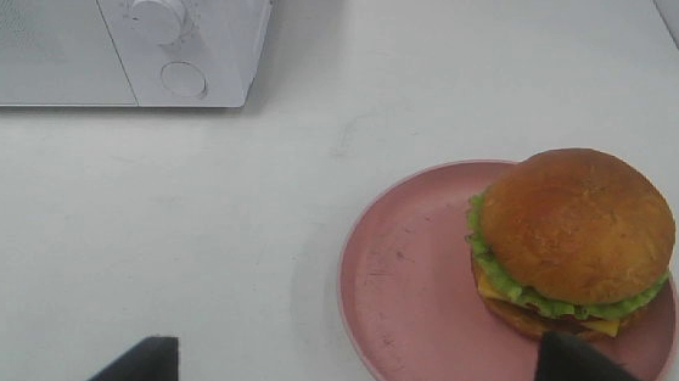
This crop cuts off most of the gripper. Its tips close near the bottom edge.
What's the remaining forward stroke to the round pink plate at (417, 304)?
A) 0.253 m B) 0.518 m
A
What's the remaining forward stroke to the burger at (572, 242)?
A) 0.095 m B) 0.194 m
B
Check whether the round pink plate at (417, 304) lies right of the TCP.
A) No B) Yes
B
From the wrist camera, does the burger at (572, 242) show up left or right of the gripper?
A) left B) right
B
